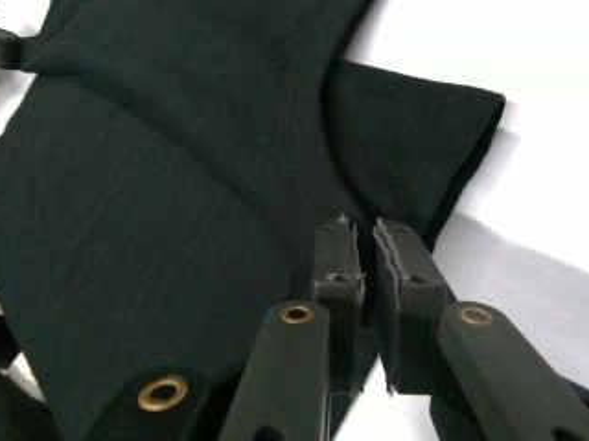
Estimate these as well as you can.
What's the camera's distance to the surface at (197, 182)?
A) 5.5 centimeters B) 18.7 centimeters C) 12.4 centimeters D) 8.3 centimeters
B) 18.7 centimeters
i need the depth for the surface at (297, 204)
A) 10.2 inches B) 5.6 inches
B) 5.6 inches
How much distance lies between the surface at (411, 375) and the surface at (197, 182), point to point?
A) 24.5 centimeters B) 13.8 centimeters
B) 13.8 centimeters
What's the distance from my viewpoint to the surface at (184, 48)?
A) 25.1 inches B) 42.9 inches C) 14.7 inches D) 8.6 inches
D) 8.6 inches
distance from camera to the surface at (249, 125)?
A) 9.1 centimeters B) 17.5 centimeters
B) 17.5 centimeters
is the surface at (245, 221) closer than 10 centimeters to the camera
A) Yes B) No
B) No
